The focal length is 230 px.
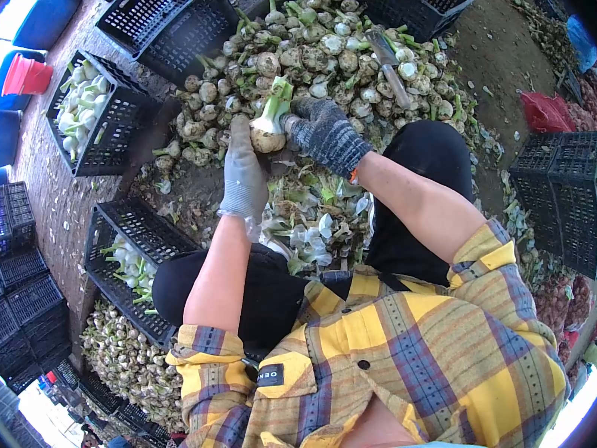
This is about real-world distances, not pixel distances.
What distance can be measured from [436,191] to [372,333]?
0.17 metres

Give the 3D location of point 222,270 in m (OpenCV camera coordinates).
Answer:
(-0.091, 0.056, 0.261)

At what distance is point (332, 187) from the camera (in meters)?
0.64

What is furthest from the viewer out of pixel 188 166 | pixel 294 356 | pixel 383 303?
pixel 188 166

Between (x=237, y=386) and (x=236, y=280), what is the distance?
5.28 inches

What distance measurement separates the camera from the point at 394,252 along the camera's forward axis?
349mm

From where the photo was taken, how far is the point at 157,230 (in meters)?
0.70

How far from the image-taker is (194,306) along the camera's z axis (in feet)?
0.83

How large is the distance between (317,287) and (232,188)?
9.47 inches

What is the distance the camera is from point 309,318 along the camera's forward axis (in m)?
0.38

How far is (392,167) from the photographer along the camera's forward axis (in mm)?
239

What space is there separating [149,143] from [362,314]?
2.613 feet

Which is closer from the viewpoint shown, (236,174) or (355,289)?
(236,174)

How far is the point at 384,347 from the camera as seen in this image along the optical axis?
8.06 inches

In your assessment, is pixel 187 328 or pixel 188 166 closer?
pixel 187 328

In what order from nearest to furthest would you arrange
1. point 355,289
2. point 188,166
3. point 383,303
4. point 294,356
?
point 294,356 < point 383,303 < point 355,289 < point 188,166

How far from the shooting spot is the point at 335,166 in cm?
24.9

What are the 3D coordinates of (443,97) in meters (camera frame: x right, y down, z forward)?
(0.480, -0.406, 0.553)

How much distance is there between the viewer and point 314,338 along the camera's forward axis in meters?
0.25

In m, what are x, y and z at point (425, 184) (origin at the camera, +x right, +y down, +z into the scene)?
(0.148, -0.046, 0.235)

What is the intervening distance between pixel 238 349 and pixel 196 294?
9.2 centimetres

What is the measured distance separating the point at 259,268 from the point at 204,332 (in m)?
0.23
